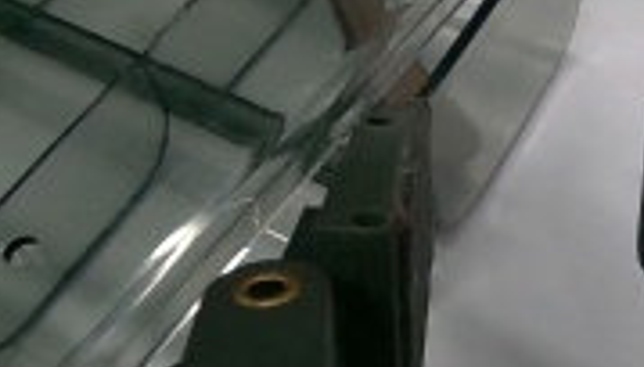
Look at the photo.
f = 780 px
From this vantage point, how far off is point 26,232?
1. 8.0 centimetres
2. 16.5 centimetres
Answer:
2
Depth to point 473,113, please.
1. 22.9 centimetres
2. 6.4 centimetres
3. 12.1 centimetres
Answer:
3
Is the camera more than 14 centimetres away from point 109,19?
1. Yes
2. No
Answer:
1
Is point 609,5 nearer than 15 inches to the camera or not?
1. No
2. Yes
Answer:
2
